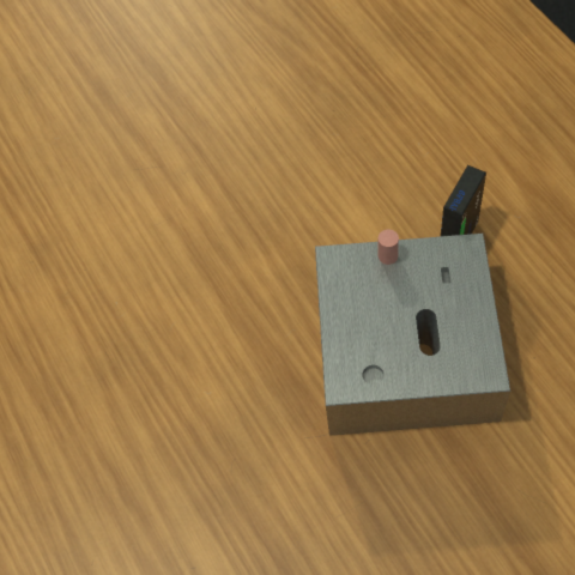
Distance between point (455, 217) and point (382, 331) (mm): 84
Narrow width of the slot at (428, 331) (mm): 11
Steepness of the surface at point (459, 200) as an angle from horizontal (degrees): 0
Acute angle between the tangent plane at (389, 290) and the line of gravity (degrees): 90
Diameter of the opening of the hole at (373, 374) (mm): 12
